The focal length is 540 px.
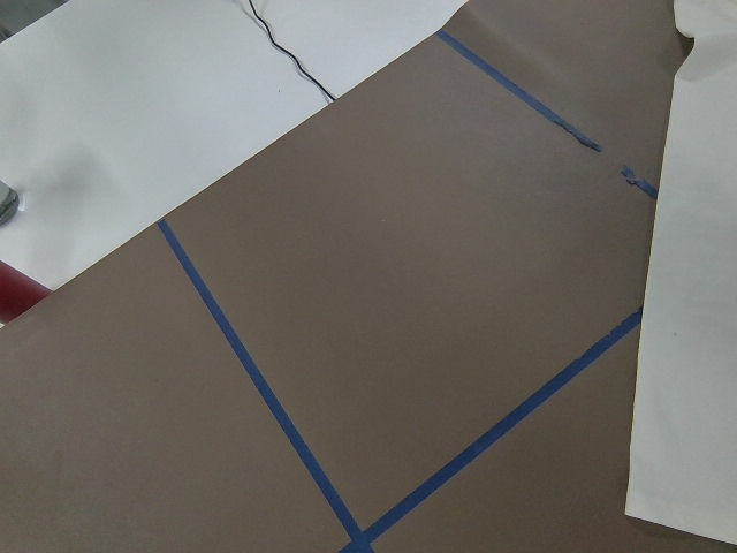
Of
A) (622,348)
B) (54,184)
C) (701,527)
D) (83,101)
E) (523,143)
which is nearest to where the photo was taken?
(701,527)

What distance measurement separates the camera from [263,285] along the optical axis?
0.540 meters

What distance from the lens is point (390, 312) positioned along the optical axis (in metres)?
0.502

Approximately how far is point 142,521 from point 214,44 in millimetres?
730

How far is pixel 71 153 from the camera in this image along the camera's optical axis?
82.8 centimetres

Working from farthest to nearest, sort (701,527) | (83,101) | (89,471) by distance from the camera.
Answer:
1. (83,101)
2. (89,471)
3. (701,527)

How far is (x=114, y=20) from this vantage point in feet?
3.142

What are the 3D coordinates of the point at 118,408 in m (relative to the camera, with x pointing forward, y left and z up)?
(0.509, 0.239, -0.123)

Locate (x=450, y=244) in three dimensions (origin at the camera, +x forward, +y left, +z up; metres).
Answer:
(0.522, -0.080, 0.034)

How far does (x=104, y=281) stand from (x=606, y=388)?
507 mm

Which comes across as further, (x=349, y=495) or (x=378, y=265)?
(x=378, y=265)

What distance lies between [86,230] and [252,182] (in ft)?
1.019

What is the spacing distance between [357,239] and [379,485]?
0.236 meters

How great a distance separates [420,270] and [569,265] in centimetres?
13.6

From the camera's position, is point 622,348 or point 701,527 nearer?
point 701,527

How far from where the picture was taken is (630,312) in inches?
18.19

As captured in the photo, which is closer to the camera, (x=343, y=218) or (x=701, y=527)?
(x=701, y=527)

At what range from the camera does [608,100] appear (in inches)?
22.12

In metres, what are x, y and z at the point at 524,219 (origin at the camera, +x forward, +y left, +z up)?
(0.520, -0.151, 0.058)

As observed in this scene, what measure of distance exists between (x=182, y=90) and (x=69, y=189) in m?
0.229

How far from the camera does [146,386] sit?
20.23 inches

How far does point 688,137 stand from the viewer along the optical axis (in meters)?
0.526

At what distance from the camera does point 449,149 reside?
57.2 centimetres
